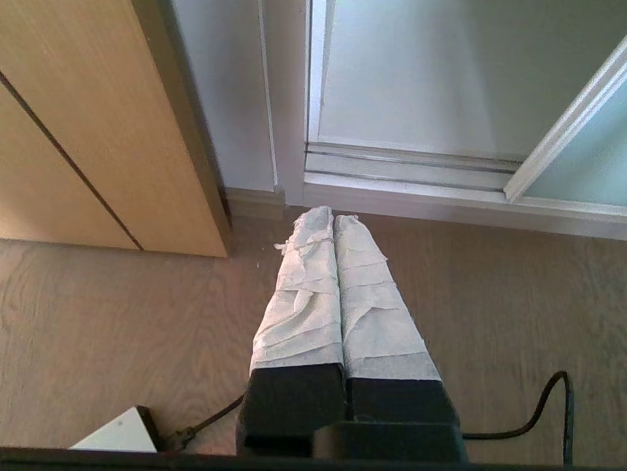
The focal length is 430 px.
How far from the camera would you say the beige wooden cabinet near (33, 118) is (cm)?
42.7
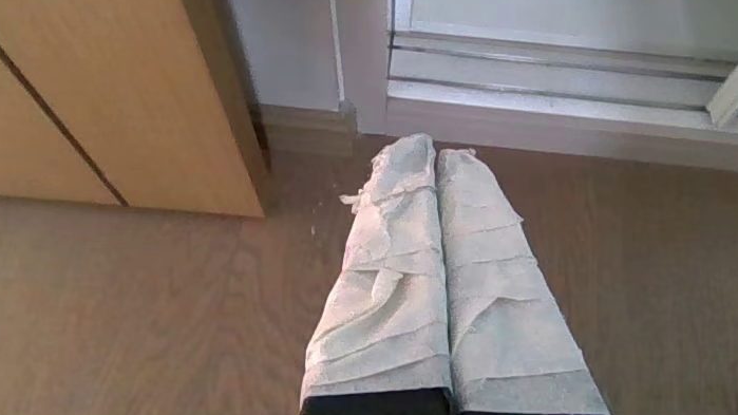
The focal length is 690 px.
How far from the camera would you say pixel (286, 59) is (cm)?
66.9
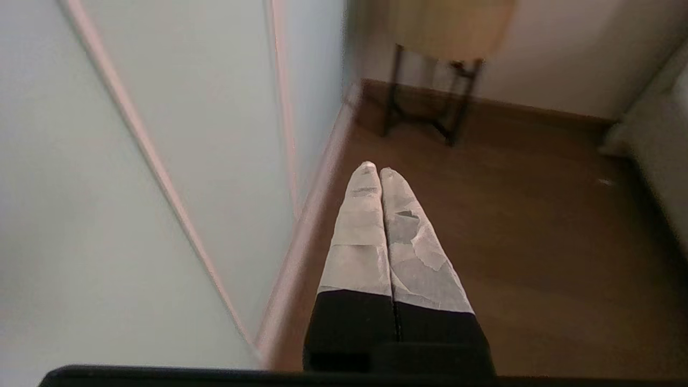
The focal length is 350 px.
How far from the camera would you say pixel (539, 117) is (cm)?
146.2
